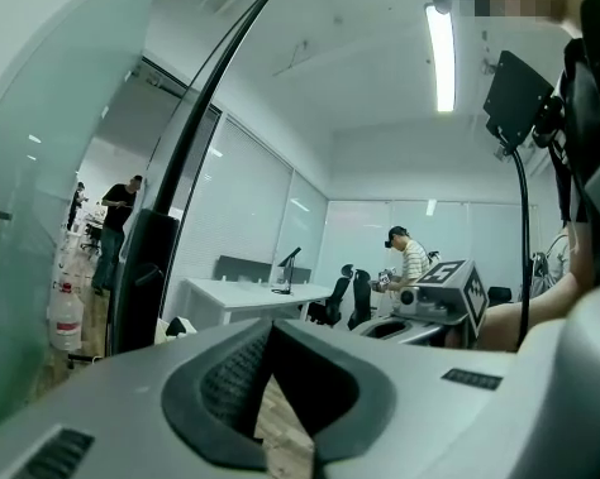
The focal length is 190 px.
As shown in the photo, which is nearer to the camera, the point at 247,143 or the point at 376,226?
the point at 247,143

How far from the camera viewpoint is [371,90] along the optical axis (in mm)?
2201

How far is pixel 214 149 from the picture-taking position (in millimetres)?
1465

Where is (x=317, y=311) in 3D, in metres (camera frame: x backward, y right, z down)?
(-2.674, 0.256, 1.029)

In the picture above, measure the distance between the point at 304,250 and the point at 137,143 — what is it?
10.271ft

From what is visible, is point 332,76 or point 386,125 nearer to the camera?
point 332,76

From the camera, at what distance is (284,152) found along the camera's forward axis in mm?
2244

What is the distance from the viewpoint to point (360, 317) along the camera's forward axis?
2.388 m

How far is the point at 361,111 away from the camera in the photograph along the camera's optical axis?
267.7cm

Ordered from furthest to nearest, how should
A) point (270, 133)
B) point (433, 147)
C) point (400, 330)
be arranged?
1. point (433, 147)
2. point (270, 133)
3. point (400, 330)

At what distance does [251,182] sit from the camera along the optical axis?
1884 mm

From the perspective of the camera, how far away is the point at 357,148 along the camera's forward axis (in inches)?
127.54

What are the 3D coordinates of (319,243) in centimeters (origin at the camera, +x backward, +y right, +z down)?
(-334.8, 34.3, 6.8)

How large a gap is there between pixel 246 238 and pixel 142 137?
2417mm

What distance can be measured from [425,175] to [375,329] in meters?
3.345

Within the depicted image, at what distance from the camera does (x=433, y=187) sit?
266.1 centimetres

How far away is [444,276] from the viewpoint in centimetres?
21.1

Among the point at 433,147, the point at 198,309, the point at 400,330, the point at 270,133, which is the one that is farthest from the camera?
the point at 433,147

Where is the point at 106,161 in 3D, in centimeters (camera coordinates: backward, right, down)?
(-178.3, -276.1, -111.2)

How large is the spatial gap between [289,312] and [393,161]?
2.937m

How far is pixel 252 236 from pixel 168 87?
2779mm

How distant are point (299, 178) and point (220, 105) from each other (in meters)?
1.425

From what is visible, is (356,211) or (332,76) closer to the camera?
(332,76)
